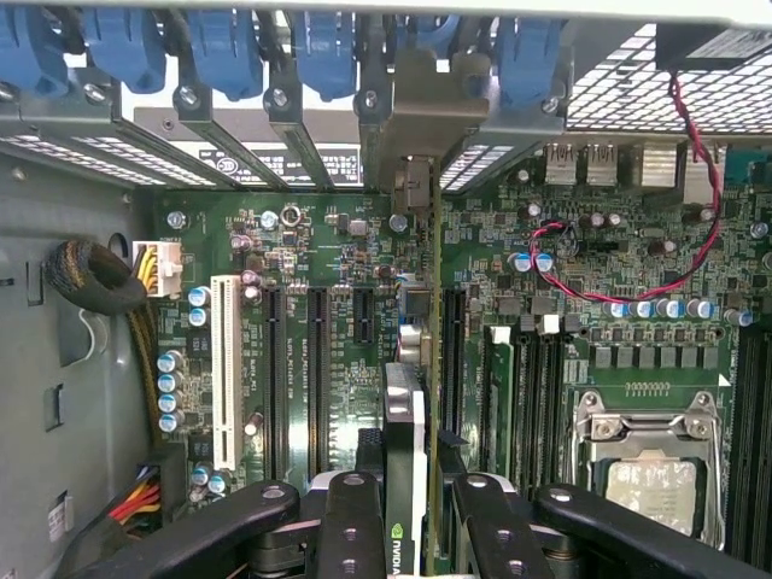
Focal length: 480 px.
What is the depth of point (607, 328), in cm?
22.3
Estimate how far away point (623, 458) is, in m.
0.222
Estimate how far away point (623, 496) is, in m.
0.222
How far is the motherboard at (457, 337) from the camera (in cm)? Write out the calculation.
Actual span ≈ 27.3 cm
Edges: (159, 316), (737, 358)
Apparent span = √((737 − 159)² + (358 − 316)²) = 580 px
Depth = focal length × actual span ÷ apparent span = 480 × 27.3 ÷ 580 = 22.6 cm
